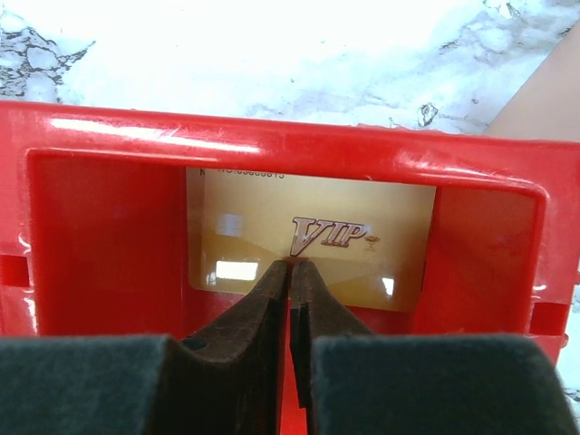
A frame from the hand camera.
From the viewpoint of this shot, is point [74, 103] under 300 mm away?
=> yes
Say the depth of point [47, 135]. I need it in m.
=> Somewhere near 0.078 m.
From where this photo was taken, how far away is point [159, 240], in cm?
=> Roughly 13.1 cm.
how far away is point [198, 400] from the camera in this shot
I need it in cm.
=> 4.4 cm.
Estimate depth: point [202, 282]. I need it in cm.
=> It's 15.8 cm away.
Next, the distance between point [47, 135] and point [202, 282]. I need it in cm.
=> ~9.1 cm
